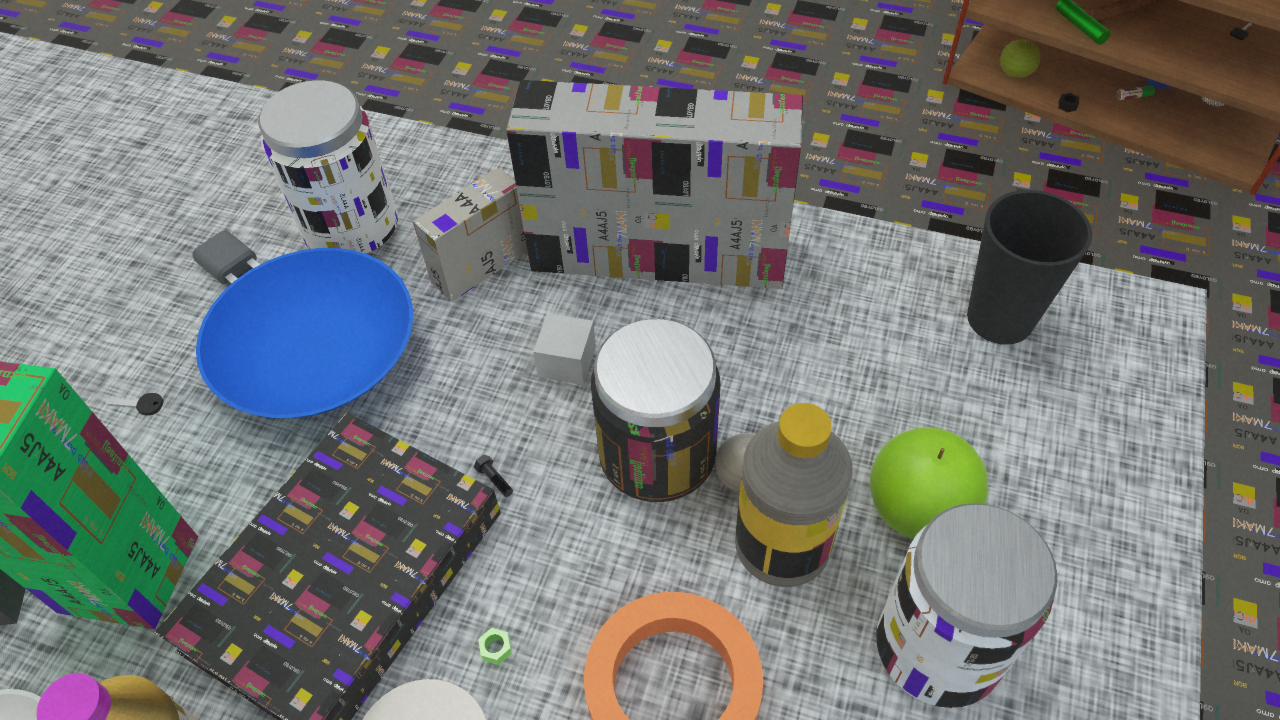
Which is at a greater distance from the camera, point (x=804, y=9) or the plug at (x=225, y=257)? Point (x=804, y=9)
How far apart are the bowl at (x=304, y=333) and the box at (x=656, y=181) in real space, point to point? About 314 millimetres
What is the depth value of the cup at (x=1015, y=279)? About 737 millimetres
